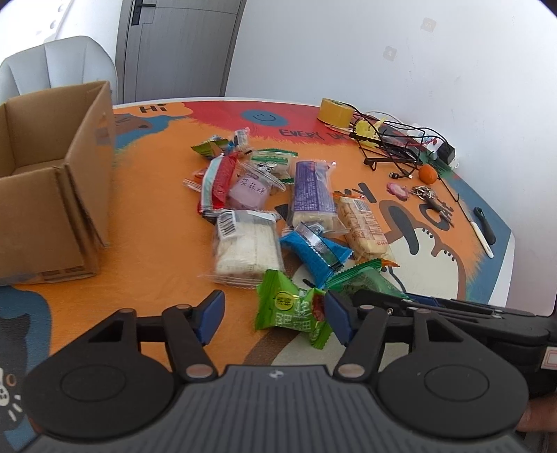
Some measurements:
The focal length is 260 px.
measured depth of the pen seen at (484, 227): 404 mm
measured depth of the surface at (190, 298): 174 mm
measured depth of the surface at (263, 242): 192 mm
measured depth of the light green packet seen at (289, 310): 158 mm
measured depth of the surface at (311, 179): 270 mm
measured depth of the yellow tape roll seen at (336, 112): 519 mm
